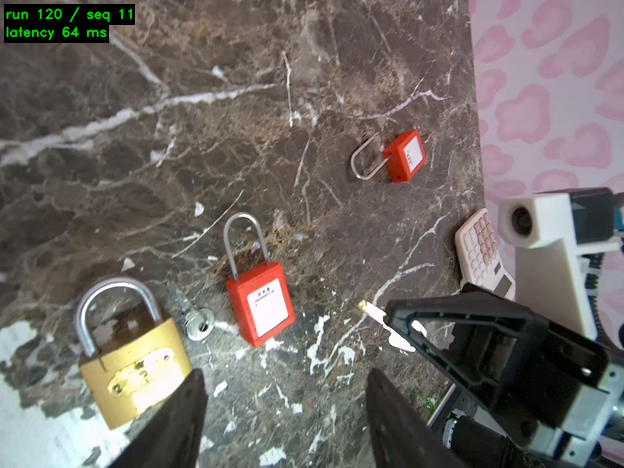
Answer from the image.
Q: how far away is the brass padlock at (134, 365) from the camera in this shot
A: 131 millimeters
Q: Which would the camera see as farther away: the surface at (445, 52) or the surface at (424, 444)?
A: the surface at (445, 52)
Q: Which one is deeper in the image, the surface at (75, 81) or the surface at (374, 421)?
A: the surface at (75, 81)
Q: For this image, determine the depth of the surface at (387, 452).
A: 80 millimeters
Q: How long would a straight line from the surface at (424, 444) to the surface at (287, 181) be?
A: 183 millimeters
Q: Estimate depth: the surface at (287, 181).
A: 218 millimeters
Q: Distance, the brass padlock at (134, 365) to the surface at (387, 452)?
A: 129 millimeters
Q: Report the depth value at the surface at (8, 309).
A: 110 millimeters
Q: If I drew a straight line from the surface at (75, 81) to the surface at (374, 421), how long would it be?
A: 200 millimeters
